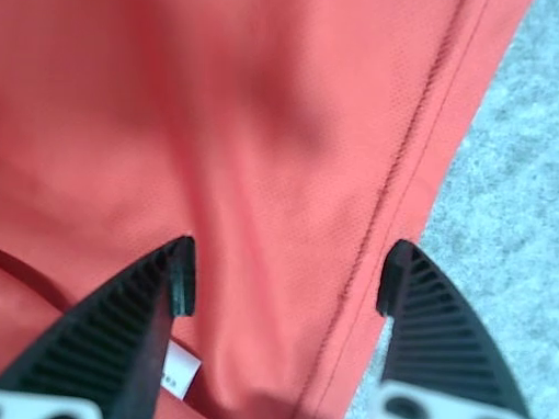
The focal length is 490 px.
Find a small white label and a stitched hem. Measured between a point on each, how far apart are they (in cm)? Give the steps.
Small white label: pixel (180, 364), depth ≈ 16.8 cm
Stitched hem: pixel (434, 92), depth ≈ 15.6 cm
Offset in the image plane ≈ 12.2 cm
Depth offset = 16.8 − 15.6 = 1.2 cm
Total distance = √(offset in the image plane² + depth offset²) = √(12.2² + 1.2²) = 12.3 cm
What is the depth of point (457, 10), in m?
0.153
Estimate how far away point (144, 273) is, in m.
0.108
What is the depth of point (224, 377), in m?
0.171
